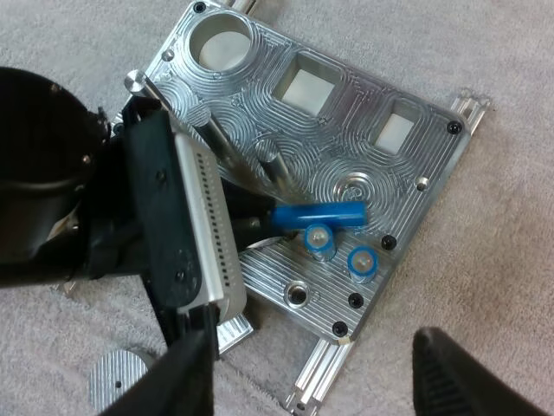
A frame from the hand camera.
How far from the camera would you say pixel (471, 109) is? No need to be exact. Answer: approx. 16 in
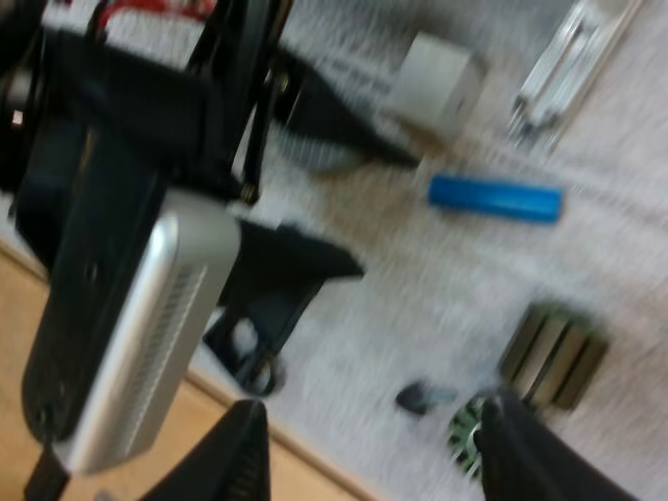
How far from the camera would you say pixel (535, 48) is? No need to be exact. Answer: approx. 13 in
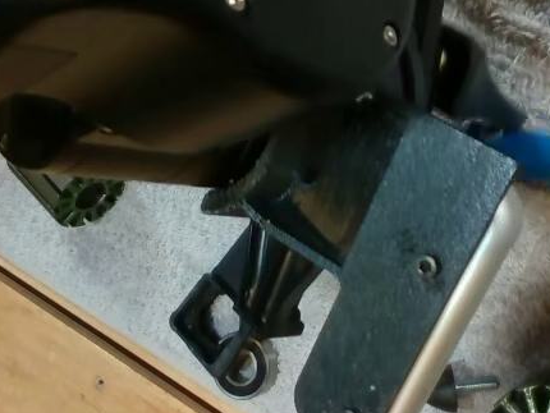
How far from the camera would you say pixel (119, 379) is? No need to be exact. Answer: approx. 16 in
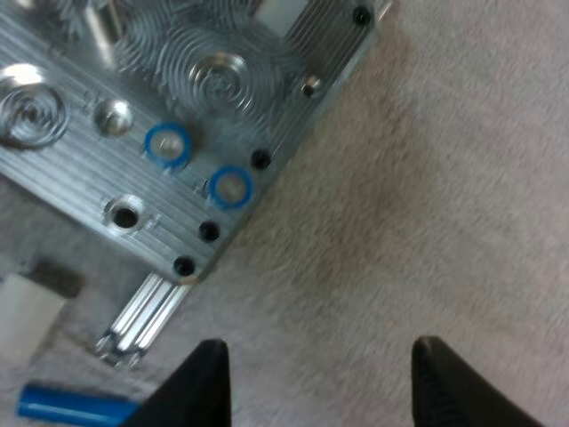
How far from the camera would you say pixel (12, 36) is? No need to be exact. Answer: approx. 10 in
